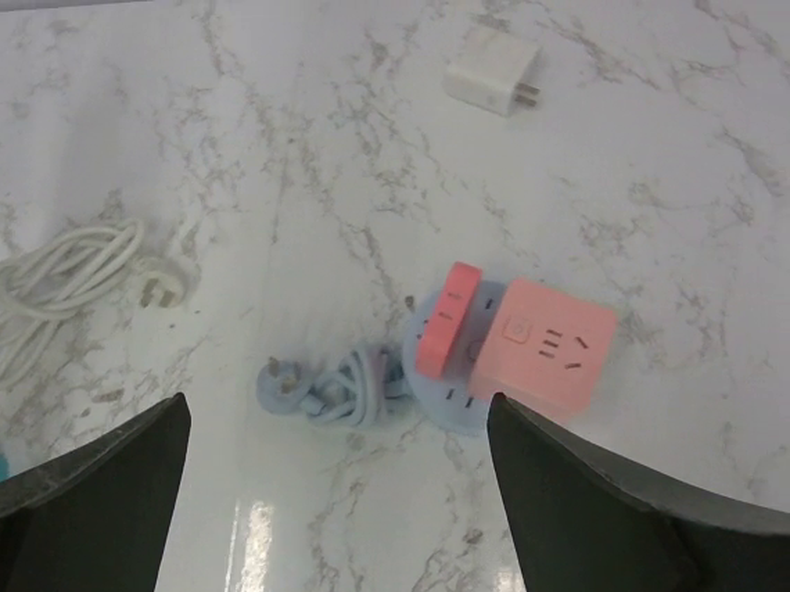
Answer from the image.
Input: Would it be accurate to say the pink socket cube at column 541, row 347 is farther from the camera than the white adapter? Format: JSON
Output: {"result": "no"}
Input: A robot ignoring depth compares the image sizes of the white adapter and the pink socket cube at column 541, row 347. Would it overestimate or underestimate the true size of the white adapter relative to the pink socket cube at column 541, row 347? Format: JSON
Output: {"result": "underestimate"}
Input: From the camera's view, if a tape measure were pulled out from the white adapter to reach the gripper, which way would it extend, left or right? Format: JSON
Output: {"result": "left"}
